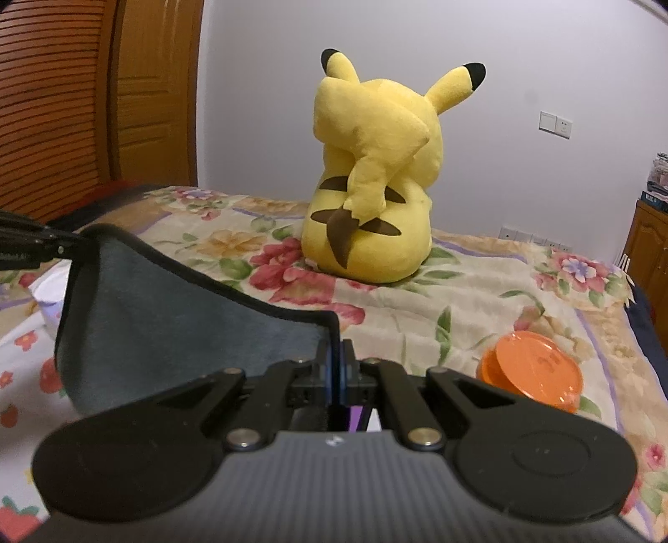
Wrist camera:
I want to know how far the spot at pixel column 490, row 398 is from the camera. The camera is 0.070 m from the spot at pixel column 490, row 398.
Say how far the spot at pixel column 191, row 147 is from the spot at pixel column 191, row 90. Just about 0.372 m.
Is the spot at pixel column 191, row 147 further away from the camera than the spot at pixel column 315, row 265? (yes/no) Yes
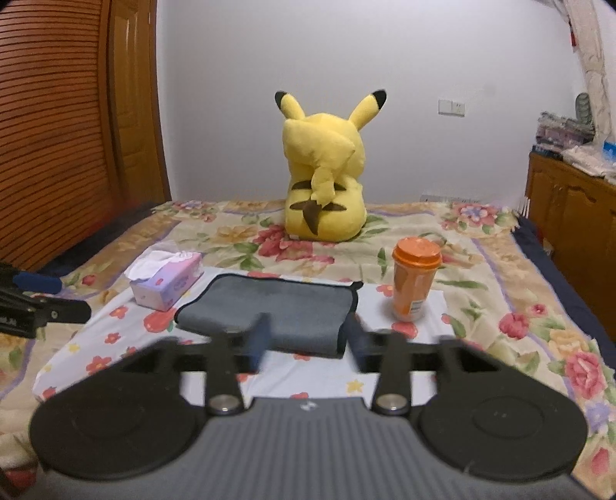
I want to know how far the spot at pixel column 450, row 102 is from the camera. The camera is 1.410 m from the spot at pixel column 450, row 102.
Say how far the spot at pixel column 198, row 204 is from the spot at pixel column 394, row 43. Just about 1.446 m.
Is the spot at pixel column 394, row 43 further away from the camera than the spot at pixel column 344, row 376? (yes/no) Yes
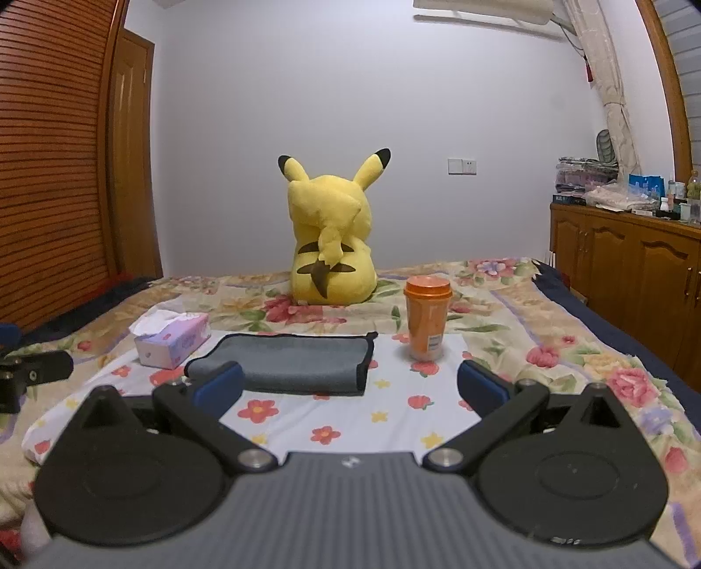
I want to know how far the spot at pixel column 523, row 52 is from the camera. The camera is 1.466 m from the spot at pixel column 523, row 52.
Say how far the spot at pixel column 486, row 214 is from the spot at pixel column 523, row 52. Just about 1.166 m.
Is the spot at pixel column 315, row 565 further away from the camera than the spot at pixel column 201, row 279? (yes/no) No
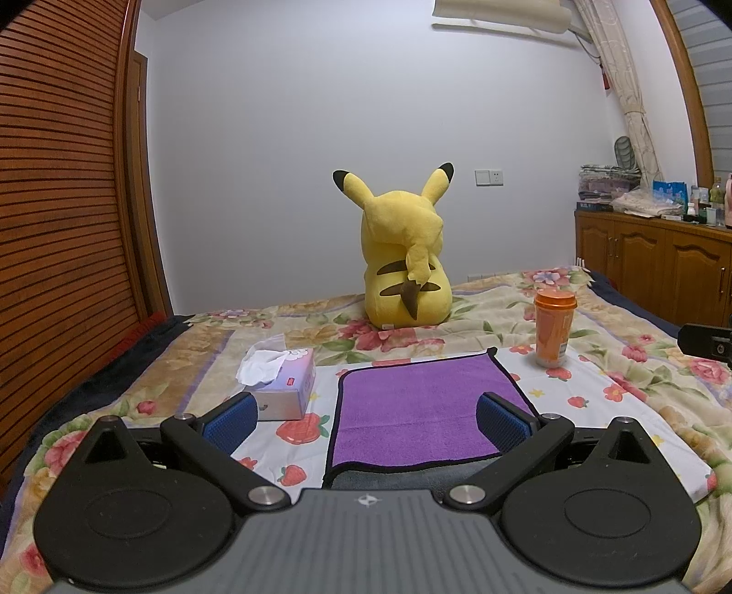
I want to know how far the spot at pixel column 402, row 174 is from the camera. The camera is 1.762 m from the spot at pixel column 402, row 174.
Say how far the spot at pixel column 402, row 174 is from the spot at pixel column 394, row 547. Just about 1.909 m.
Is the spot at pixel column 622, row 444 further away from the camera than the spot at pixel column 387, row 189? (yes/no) No
